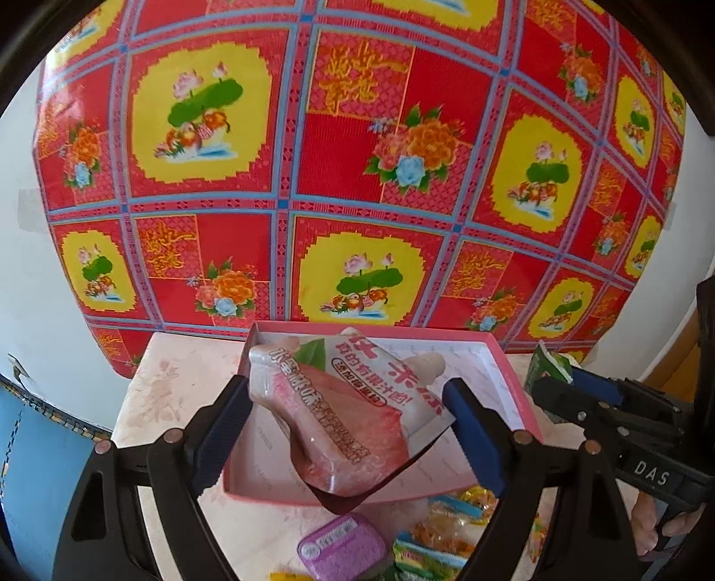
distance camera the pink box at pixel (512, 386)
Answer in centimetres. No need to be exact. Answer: 25 centimetres
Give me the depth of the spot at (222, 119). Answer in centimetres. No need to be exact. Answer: 15 centimetres
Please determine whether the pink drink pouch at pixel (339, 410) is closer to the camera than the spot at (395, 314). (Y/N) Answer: Y
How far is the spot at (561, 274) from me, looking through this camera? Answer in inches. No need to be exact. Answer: 10 inches
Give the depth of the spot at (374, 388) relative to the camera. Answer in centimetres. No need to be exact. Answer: 10 centimetres
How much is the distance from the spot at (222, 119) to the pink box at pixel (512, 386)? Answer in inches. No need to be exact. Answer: 15 inches
